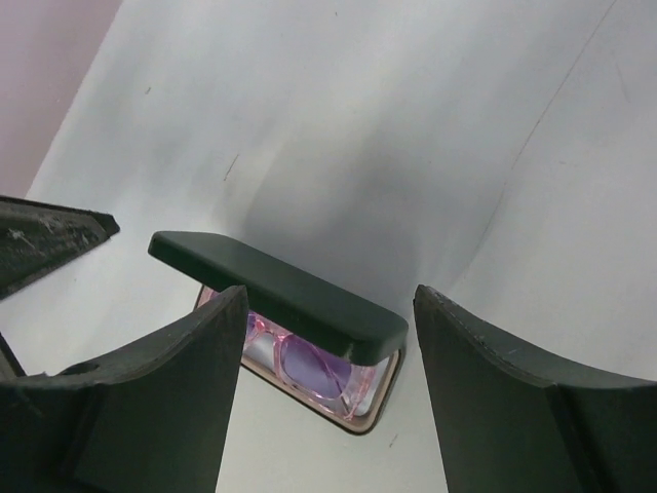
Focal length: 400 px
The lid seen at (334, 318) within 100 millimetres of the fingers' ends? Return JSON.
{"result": true}
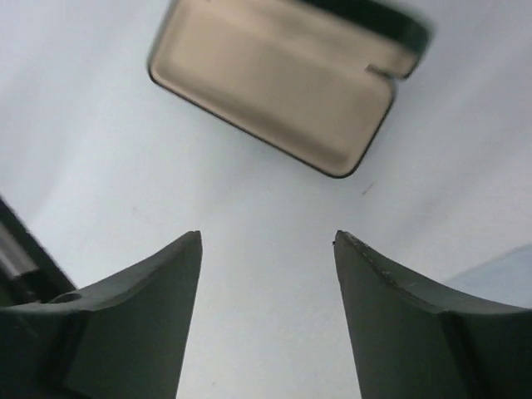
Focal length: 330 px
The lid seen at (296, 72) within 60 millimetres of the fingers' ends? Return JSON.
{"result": false}
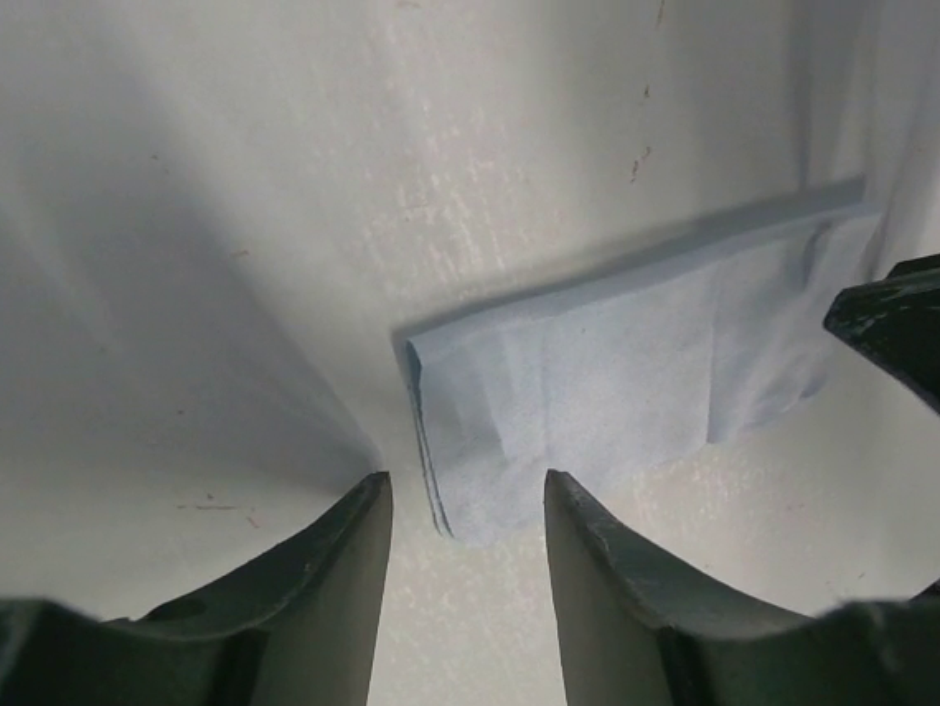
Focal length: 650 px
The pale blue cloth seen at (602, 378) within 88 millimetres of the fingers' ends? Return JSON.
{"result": true}
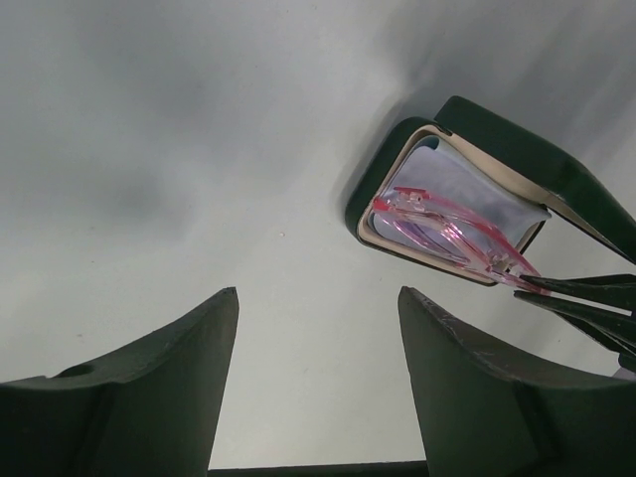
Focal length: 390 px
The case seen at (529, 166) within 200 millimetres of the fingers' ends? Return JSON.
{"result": true}
